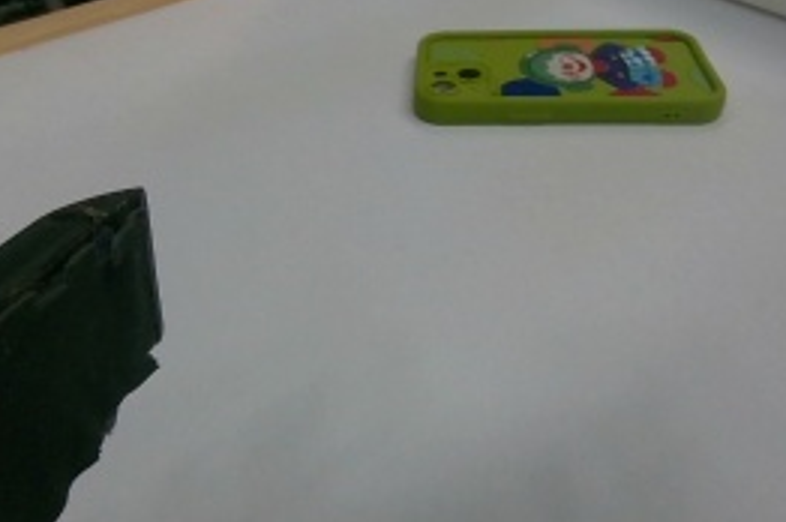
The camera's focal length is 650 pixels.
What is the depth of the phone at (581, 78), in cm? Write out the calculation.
Actual span ≈ 14.9 cm
Endpoints: (415, 78), (718, 78)
Apparent span = 718 − 415 = 303 px
Distance from the camera = focal length × actual span / apparent span = 650 × 14.9 / 303 = 32.0 cm
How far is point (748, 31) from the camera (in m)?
0.38
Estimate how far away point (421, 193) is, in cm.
27.7
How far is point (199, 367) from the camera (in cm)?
21.3
